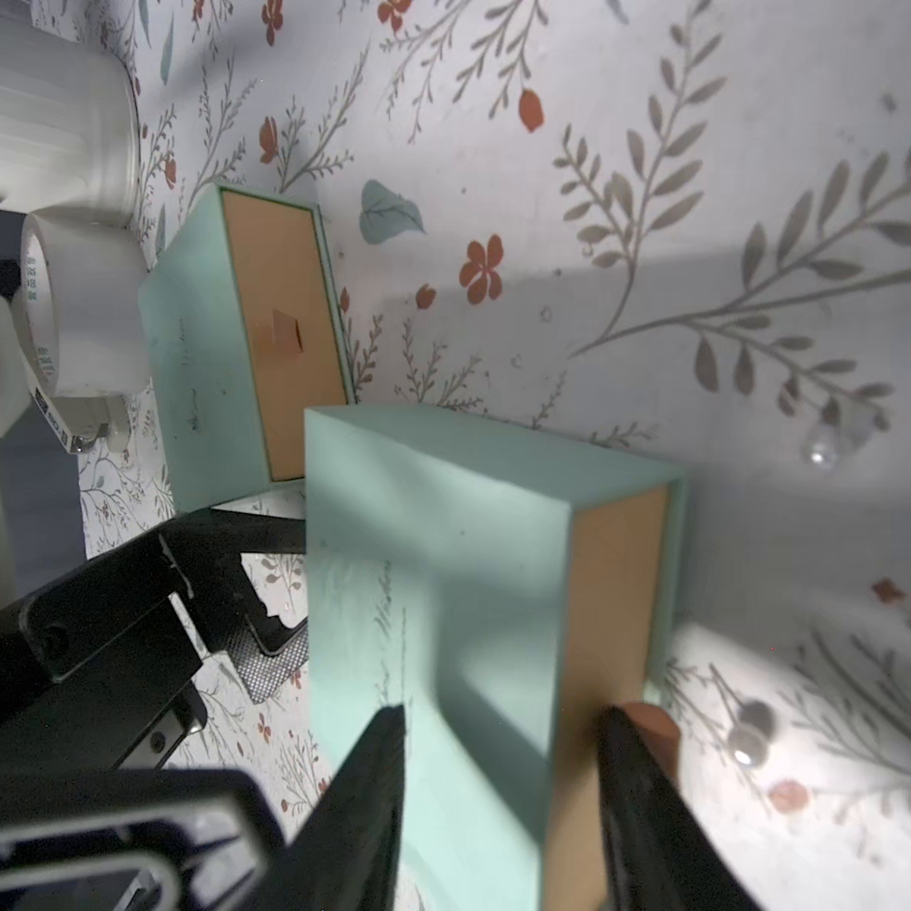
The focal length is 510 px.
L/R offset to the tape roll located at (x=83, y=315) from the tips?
23.1 cm left.
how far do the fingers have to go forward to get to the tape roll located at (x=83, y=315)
Still 21.3 cm.
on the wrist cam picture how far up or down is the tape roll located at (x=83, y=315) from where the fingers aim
Looks like 2.4 cm up.
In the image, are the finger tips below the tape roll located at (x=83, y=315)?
Yes.
